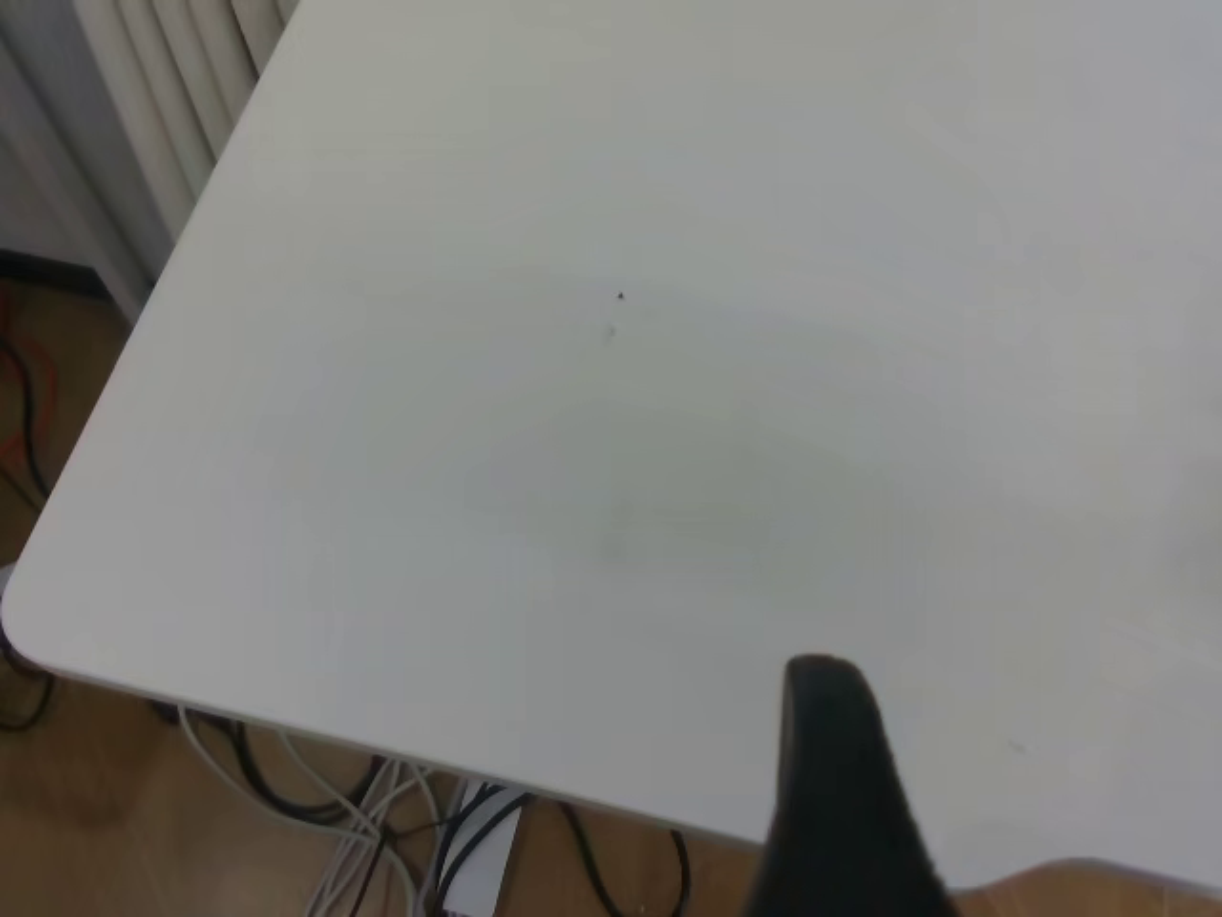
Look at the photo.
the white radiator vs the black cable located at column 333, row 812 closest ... The white radiator.
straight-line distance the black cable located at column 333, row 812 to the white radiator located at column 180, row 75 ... 94.5 cm.
